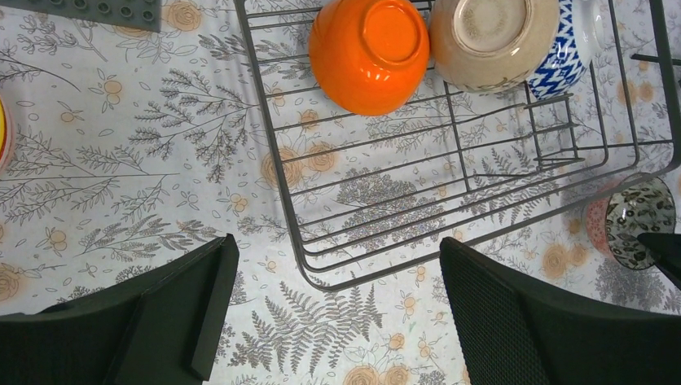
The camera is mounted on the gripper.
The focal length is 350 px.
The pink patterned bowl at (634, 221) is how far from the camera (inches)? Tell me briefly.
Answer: Roughly 16.7 in.
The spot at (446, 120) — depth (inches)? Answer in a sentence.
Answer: It's 15.6 in away.
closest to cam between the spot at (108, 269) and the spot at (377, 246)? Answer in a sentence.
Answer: The spot at (108, 269) is in front.
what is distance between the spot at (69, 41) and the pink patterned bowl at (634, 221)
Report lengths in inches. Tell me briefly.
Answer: roughly 24.4 in
